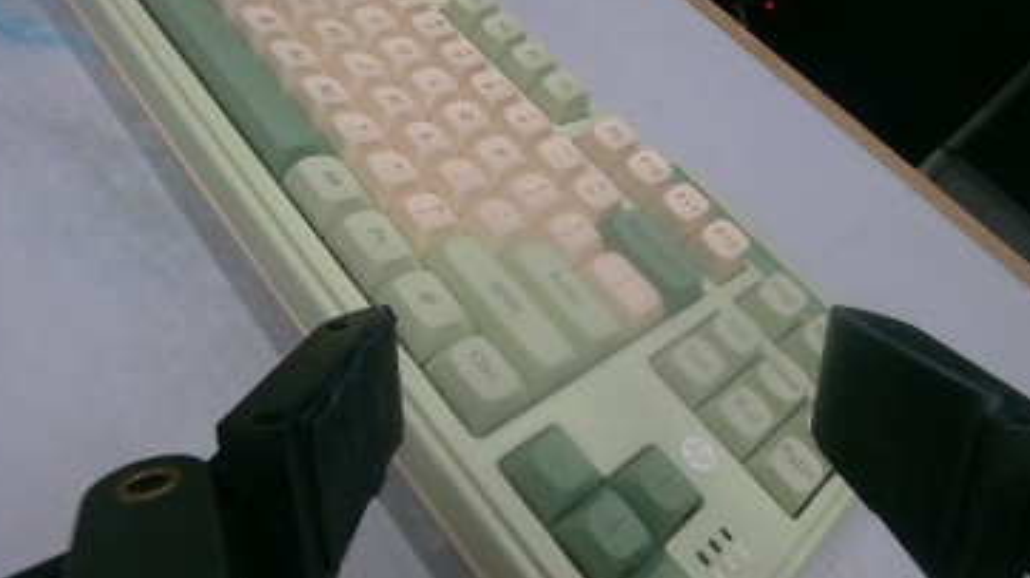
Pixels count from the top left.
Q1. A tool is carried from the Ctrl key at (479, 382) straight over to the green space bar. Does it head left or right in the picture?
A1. left

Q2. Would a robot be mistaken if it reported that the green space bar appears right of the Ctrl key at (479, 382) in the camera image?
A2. yes

